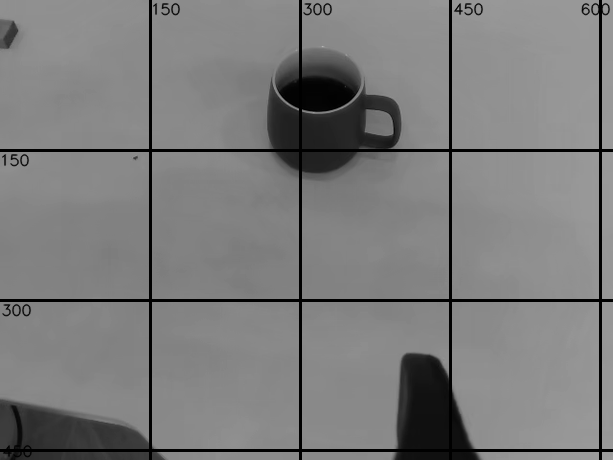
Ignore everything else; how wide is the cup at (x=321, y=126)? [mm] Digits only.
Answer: 101
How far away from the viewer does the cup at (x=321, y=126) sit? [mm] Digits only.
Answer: 508
